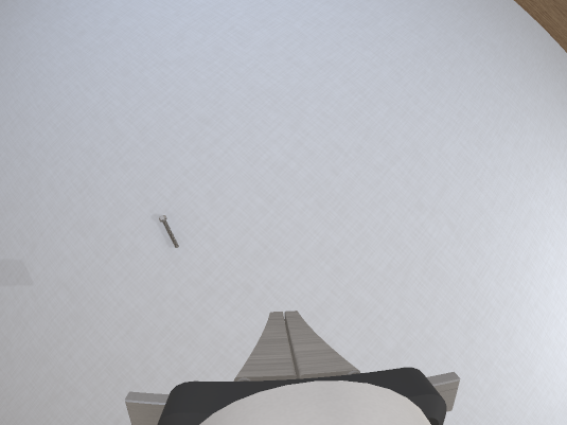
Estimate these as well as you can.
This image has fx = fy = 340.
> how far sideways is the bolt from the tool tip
9.3 cm left
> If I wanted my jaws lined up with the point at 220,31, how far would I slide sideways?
5.7 cm left
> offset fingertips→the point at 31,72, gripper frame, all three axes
29.9 cm left / 22.2 cm up / 18.8 cm forward
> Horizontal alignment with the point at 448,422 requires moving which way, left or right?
right
